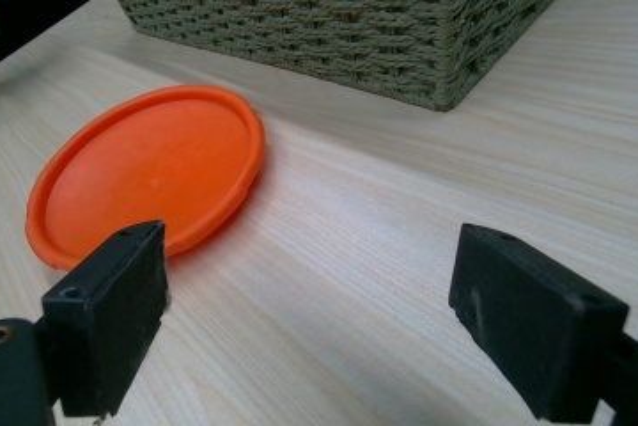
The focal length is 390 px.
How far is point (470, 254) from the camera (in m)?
0.089
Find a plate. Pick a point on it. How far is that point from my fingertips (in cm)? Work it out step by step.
Where the fingertips would meet: at (301, 235), depth ≈ 11.2 cm
Plate: at (147, 174), depth ≈ 25.3 cm
Forward = object depth − fingertip depth = 25.3 − 11.2 = 14.1 cm
Right of the fingertips ≈ -8.9 cm
Down from the fingertips ≈ -3.2 cm
Total distance = √(forward² + right² + down²) = √(14.1² + (-8.9)² + (-3.2)²) = 17.0 cm
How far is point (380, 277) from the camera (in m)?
0.160
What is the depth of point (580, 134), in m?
0.169
